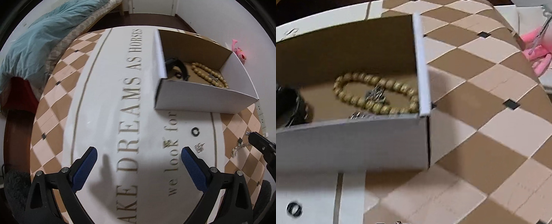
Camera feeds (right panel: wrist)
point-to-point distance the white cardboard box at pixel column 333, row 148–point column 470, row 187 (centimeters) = 10.6
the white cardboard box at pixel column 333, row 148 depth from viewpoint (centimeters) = 15.2
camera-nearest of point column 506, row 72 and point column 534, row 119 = point column 534, row 119
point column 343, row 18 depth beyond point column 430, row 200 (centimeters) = 19.1
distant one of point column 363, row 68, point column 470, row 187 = point column 363, row 68
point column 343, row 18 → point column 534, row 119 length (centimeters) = 31.8
